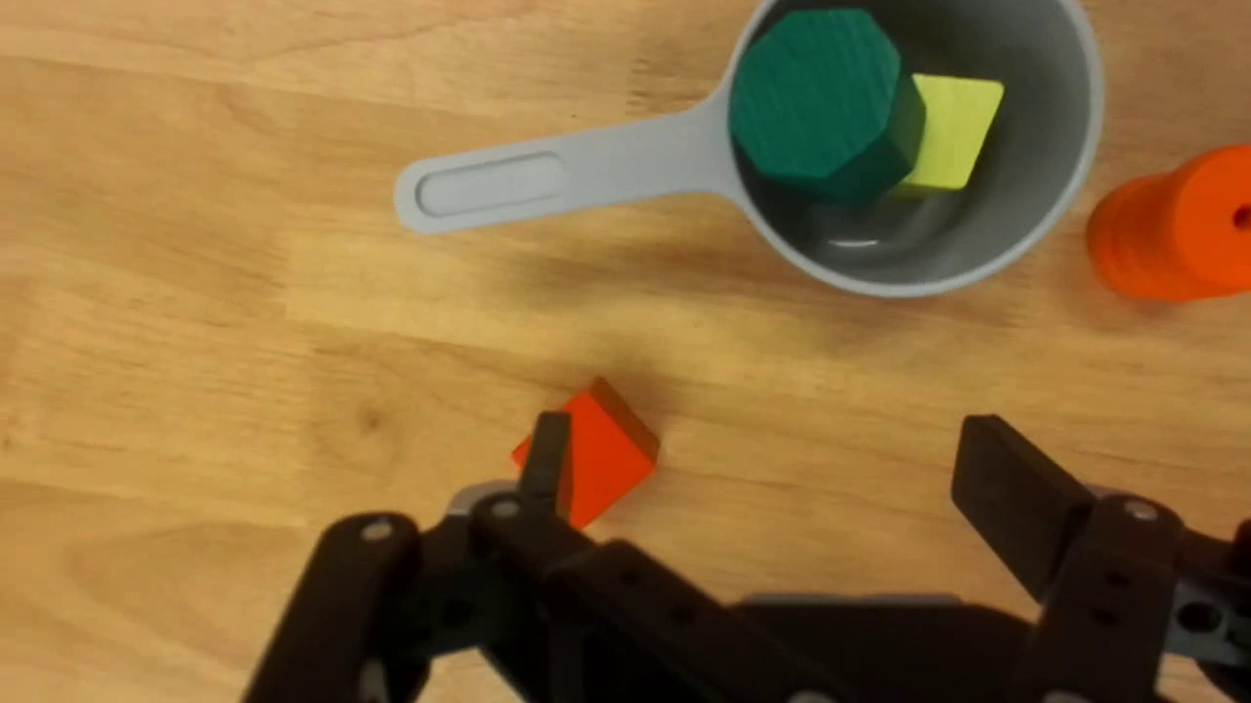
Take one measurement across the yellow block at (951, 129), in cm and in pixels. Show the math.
Actual size ≈ 2.8 cm
Opposite edges: (943, 190), (959, 77)
Size in the image = sqrt((959 - 943)^2 + (190 - 77)^2) = 114 px
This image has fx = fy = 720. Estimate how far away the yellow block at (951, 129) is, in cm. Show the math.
Depth = focal length * actual size / size in the image = 720 * 2.8 / 114 = 17.7 cm
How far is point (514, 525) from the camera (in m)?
0.11
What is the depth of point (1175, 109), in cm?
21.5
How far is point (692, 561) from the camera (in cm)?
24.8
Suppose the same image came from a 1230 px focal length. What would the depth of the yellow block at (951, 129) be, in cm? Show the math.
Depth = focal length * actual size / size in the image = 1230 * 2.8 / 114 = 30.2 cm
